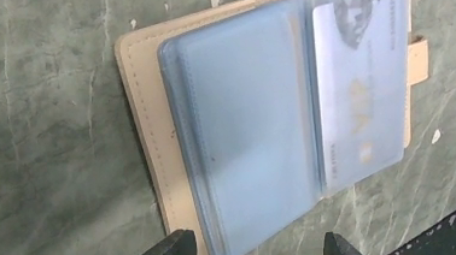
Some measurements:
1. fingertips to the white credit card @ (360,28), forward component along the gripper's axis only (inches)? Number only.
4.2
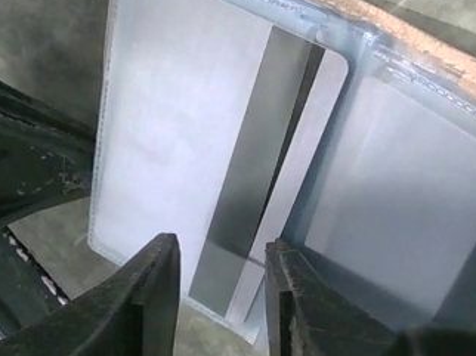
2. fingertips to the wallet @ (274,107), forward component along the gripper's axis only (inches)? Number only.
0.6
